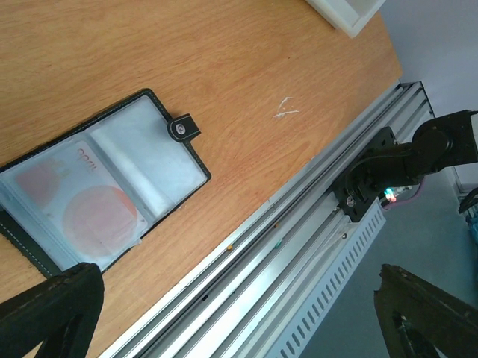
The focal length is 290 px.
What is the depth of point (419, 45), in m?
0.592
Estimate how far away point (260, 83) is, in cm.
35.4
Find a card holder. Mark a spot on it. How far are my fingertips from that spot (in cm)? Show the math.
Where the fingertips would meet: at (238, 280), depth ~ 9.5 cm
Card holder: at (82, 198), depth ~ 21.7 cm
Ahead = object depth - fingertip depth = 21.7 - 9.5 = 12.2 cm
Right of the fingertips ~ -11.5 cm
Down from the fingertips ~ -1.8 cm
Total distance = sqrt(ahead**2 + right**2 + down**2) = sqrt(12.2**2 + (-11.5)**2 + (-1.8)**2) = 16.9 cm
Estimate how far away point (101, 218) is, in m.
0.222
